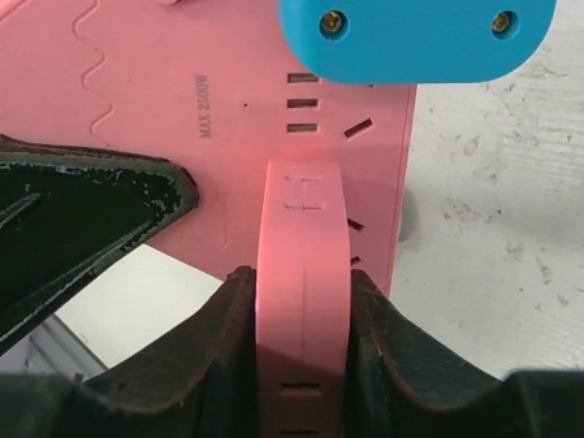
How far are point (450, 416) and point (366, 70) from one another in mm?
88

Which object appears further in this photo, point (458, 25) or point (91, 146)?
point (91, 146)

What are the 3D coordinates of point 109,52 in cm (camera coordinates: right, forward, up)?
(-4.0, 12.6, 3.7)

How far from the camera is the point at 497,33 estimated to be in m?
0.114

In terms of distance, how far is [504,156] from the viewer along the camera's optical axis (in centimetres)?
26.2

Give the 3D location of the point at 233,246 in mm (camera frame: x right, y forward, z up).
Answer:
(-16, 154, -7)

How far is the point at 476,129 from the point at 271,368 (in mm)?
204

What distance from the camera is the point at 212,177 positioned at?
14.4 centimetres

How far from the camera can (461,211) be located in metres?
0.277

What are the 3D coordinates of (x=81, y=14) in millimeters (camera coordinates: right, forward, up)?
(-45, 121, 44)

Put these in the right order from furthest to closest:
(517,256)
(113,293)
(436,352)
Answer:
1. (113,293)
2. (517,256)
3. (436,352)

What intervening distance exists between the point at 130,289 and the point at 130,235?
38.6cm

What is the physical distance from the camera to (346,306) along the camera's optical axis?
0.339 feet

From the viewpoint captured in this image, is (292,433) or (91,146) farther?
(91,146)

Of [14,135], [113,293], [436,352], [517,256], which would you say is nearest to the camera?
[436,352]

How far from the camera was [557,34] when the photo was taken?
24.7cm

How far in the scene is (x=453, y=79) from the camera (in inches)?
4.61

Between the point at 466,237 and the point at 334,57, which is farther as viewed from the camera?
the point at 466,237

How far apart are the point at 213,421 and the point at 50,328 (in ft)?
1.991

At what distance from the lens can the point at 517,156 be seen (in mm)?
257

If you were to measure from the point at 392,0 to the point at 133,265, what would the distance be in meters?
0.440

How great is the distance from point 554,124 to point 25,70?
21.2cm

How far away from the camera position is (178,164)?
14.2 cm
